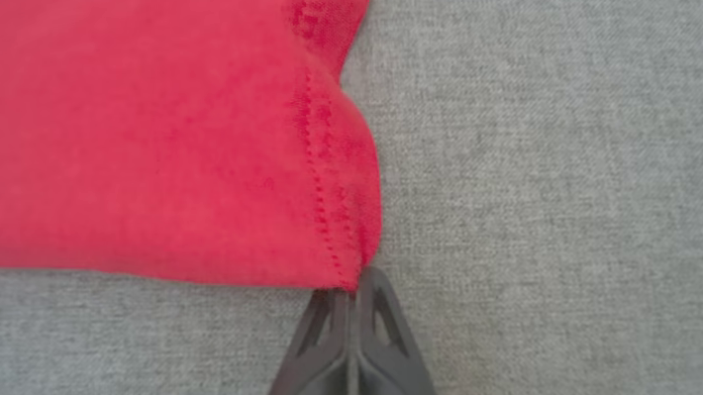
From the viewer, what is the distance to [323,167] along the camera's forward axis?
0.333 ft

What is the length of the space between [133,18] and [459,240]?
3.73 inches

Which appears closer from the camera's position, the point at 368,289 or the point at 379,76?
the point at 368,289

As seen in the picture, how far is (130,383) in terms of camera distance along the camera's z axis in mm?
101

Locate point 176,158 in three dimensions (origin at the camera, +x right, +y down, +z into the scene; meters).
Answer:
(-0.037, -0.008, 0.107)

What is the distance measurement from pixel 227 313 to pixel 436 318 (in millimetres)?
45

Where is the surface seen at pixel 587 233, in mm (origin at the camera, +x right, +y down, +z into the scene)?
(52, 8, 105)

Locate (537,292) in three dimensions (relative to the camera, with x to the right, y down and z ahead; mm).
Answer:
(40, 20, 101)

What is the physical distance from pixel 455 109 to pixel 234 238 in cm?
6.0

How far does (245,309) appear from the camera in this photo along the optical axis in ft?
0.343

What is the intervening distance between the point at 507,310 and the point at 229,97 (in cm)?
7.6

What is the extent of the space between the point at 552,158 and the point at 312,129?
0.056 meters

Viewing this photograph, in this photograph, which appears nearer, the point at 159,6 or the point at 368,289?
the point at 368,289

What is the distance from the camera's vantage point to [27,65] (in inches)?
4.72

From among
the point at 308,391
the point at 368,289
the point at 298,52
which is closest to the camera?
the point at 308,391

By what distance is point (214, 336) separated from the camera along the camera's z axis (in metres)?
0.103

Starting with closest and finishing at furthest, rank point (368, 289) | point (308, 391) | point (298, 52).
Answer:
point (308, 391) < point (368, 289) < point (298, 52)

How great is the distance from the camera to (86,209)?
0.342 feet

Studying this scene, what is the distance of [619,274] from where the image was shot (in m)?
0.102

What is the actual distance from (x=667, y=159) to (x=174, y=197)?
0.111 metres

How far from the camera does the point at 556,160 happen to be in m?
0.112

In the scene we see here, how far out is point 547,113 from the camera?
0.382 ft

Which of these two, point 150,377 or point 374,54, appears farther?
point 374,54
